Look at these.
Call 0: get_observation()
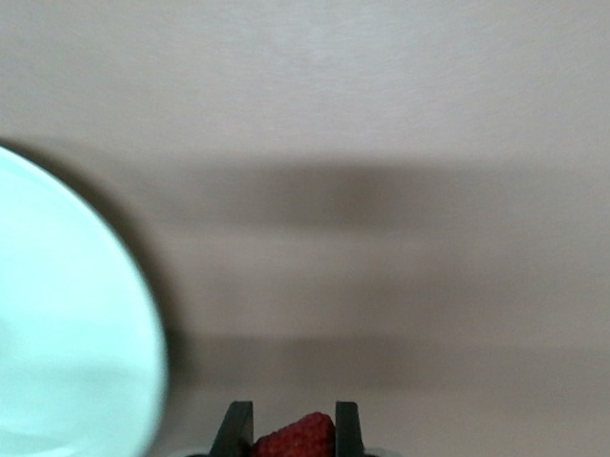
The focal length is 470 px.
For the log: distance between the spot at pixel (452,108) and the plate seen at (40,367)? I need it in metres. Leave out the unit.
0.235
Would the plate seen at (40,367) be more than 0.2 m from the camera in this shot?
Yes
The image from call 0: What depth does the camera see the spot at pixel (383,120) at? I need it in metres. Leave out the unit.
0.201
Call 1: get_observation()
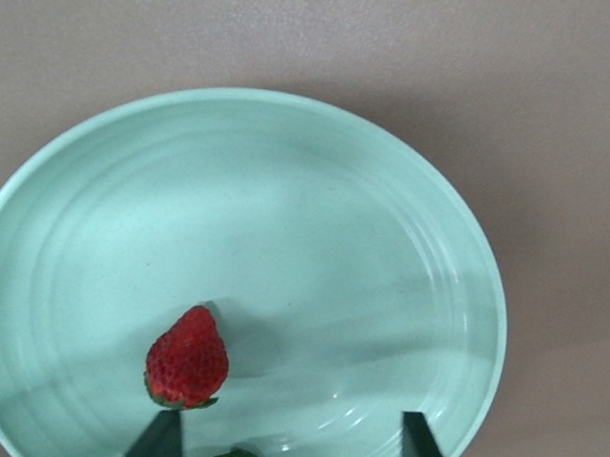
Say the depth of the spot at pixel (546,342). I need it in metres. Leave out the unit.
0.203
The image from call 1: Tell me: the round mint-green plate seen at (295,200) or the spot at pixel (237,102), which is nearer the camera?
spot at pixel (237,102)
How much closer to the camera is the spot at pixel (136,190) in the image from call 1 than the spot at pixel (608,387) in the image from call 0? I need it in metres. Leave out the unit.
0.051
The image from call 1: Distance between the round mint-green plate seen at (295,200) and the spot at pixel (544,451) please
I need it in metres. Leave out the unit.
0.182
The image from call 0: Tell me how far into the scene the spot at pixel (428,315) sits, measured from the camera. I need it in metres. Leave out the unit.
0.219
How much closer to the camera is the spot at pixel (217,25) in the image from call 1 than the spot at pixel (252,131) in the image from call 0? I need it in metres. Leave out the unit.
0.047
